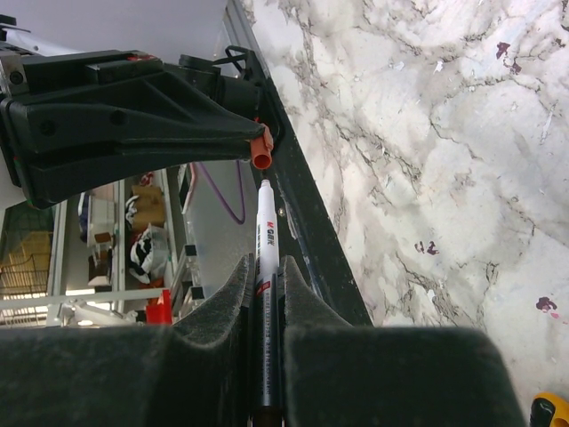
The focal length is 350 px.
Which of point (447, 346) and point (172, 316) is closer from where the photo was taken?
point (447, 346)

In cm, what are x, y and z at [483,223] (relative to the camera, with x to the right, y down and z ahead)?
(12.5, 0.5, 22.0)

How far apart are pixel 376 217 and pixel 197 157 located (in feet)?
0.556

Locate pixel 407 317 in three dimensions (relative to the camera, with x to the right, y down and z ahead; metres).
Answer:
(0.095, 0.080, 0.275)

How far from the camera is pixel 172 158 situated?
0.204 m

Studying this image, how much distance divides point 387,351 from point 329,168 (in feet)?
1.139

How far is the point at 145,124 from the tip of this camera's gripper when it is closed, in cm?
10.7

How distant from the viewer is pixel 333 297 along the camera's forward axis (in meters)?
0.365

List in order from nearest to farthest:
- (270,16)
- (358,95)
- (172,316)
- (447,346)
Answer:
(447,346) < (358,95) < (270,16) < (172,316)

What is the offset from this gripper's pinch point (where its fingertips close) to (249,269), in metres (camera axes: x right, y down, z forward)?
(-0.007, -0.001, -0.026)

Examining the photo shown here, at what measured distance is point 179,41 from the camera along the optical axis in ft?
2.317

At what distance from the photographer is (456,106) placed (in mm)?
238

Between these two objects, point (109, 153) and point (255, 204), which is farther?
point (255, 204)

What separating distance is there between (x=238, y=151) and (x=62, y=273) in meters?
2.314

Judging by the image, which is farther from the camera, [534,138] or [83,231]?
[83,231]

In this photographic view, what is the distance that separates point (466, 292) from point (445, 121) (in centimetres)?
11.9

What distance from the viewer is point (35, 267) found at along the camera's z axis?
205.0 centimetres

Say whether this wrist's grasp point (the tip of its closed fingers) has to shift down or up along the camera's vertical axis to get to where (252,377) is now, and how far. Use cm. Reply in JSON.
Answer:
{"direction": "down", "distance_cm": 2.2}

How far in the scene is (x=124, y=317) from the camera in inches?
41.65

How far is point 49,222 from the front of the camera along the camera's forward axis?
7.182 feet

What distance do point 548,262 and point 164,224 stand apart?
237.5 cm

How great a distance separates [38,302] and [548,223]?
224.1cm

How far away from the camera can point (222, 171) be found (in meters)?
0.691

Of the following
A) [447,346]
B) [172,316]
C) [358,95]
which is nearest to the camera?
[447,346]

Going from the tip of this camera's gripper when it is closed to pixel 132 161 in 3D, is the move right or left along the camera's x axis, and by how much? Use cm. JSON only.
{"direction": "left", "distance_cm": 8.2}

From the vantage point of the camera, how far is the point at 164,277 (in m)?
2.235

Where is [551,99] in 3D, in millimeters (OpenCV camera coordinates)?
(144, -64, 187)
